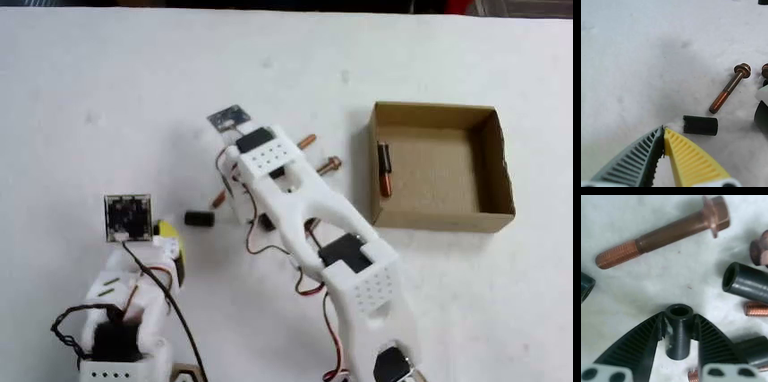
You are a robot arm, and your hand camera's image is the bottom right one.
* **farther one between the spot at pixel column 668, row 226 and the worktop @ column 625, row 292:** the worktop @ column 625, row 292
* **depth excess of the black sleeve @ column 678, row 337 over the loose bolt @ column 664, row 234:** 2.2 cm
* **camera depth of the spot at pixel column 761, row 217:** 8.7 cm
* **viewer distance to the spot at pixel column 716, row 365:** 7.7 cm
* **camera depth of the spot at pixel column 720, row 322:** 11.7 cm
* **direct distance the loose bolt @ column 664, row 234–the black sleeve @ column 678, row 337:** 5.9 cm
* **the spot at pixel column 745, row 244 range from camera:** 9.3 cm
